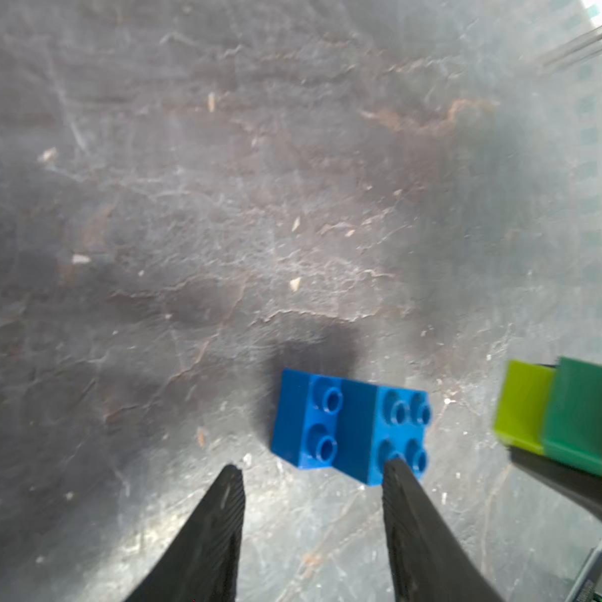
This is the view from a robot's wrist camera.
Would you say the blue brick at (312, 398) is wider than 4 cm? Answer yes or no.
no
